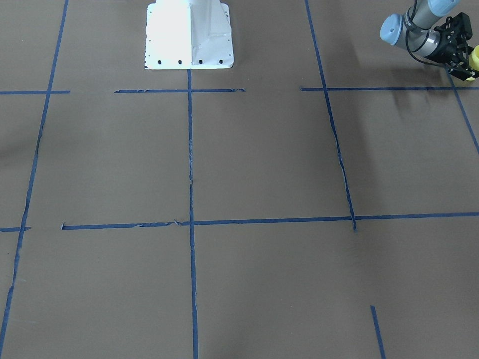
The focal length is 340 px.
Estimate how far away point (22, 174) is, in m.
0.871
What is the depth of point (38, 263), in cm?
78.2
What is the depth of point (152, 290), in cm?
77.1
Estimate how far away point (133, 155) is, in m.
0.905
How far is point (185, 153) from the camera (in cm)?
91.4
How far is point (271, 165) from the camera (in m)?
0.913
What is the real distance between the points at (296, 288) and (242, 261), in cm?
13.6
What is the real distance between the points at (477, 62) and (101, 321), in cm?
120.7
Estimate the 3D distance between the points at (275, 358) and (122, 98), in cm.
76.2
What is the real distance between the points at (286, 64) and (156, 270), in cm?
71.8
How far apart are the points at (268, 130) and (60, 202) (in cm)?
57.4
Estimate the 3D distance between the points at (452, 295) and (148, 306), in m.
0.691
